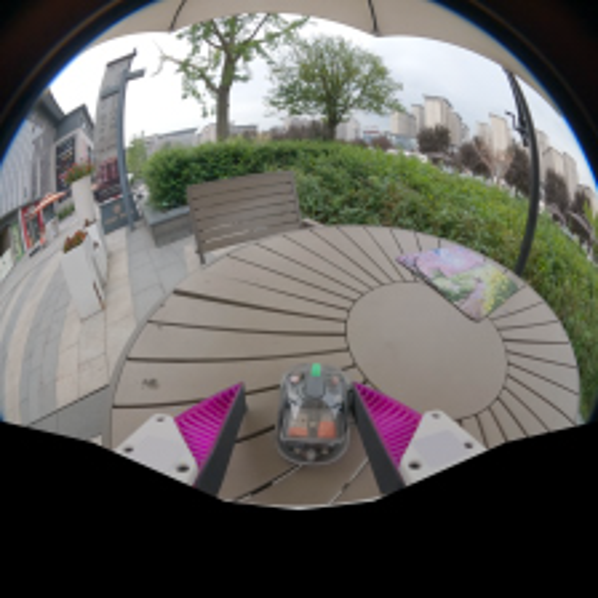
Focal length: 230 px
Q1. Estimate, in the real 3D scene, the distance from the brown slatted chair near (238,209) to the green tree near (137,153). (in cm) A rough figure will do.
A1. 469

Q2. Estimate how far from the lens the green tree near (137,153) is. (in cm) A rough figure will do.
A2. 320

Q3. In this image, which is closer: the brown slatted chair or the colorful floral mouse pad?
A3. colorful floral mouse pad

